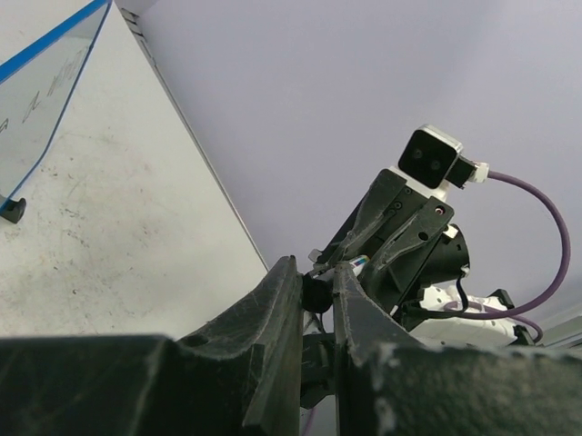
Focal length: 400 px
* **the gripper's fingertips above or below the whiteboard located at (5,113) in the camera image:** Below
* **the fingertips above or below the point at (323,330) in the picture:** Above
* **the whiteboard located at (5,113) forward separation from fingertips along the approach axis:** 11.0 cm
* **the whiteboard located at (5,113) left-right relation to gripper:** Left
